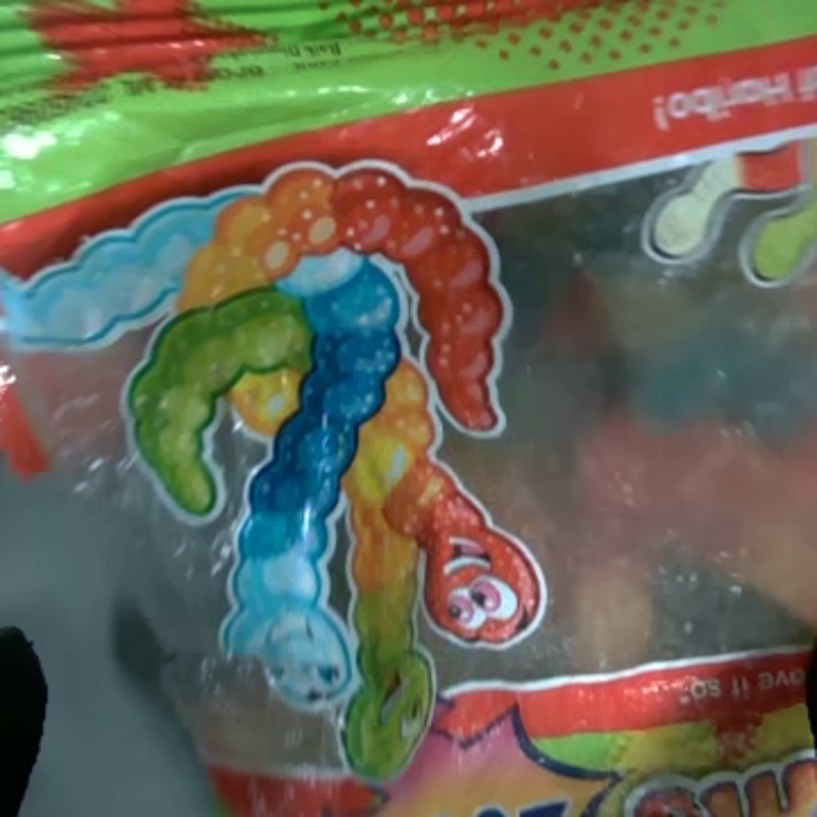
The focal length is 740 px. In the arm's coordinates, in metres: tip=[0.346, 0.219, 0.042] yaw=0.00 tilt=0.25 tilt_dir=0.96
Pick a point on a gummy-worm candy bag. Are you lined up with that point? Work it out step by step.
Gummy-worm candy bag: at (450, 386)
Spot straight below the gripper: (422, 669)
Error right in the image: about 0.003 m
Error up in the image: about 0.038 m
Image right, in the arm's axes = (cos(yaw), sin(yaw)) = (cos(0.00), sin(0.00)) = (1.000, 0.000)
Image up, in the arm's axes = (-sin(yaw), cos(yaw)) = (0.000, 1.000)
Move = error right * image right + error up * image up = 0.003 * (1.000, 0.000) + 0.038 * (0.000, 1.000) = (0.003, 0.038) m
New position = tip + move = (0.346, 0.219) + (0.003, 0.038) = (0.349, 0.257) m
Length of the move = sqrt(0.003^2 + 0.038^2) = 0.038 m
Lined up (within 0.02 m)? 0.038 >= 0.02, so no
